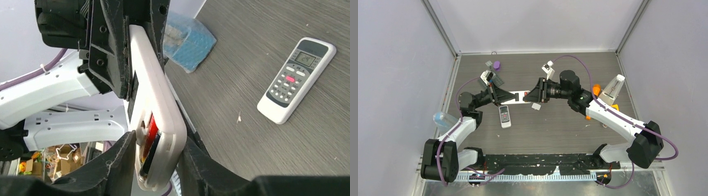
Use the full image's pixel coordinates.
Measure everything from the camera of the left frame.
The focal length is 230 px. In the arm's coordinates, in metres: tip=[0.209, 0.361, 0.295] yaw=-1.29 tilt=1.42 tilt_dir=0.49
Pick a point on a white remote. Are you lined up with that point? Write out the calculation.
White remote: at (157, 96)
Spot straight below the gripper: (335, 177)
Gap right in the image ≈ 0.028 m (measured in the arm's xy plane; from this camera angle, the point appears left of the landing spot)
Gap up in the image ≈ 0.011 m
Image right, in the arm's axes = (cos(yaw), sin(yaw)) = (cos(-1.29), sin(-1.29)) = (0.277, -0.961)
Image up, in the arm's axes = (-sin(yaw), cos(yaw)) = (0.961, 0.277)
Move = gap right * image right + gap up * image up = 0.028 * (0.277, -0.961) + 0.011 * (0.961, 0.277) = (0.018, -0.024) m
Goal = tip + move = (0.209, 0.361) + (0.018, -0.024) = (0.227, 0.337) m
Distance to move = sqrt(0.018^2 + (-0.024)^2) = 0.030 m
Lined up (within 0.02 m)? 0.030 >= 0.02, so no
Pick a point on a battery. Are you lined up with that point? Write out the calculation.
Battery: at (150, 133)
Spot straight below the gripper: (335, 177)
Gap right in the image ≈ 0.020 m (measured in the arm's xy plane; from this camera angle, the point appears left of the landing spot)
Gap up in the image ≈ -0.007 m (measured in the arm's xy plane; from this camera angle, the point appears above the landing spot)
Image right, in the arm's axes = (cos(yaw), sin(yaw)) = (cos(-1.29), sin(-1.29)) = (0.277, -0.961)
Image up, in the arm's axes = (-sin(yaw), cos(yaw)) = (0.961, 0.277)
Move = gap right * image right + gap up * image up = 0.020 * (0.277, -0.961) + (-0.007) * (0.961, 0.277) = (-0.001, -0.021) m
Goal = tip + move = (0.209, 0.361) + (-0.001, -0.021) = (0.208, 0.340) m
Distance to move = sqrt((-0.001)^2 + (-0.021)^2) = 0.021 m
Lined up (within 0.02 m)? 0.021 >= 0.02, so no
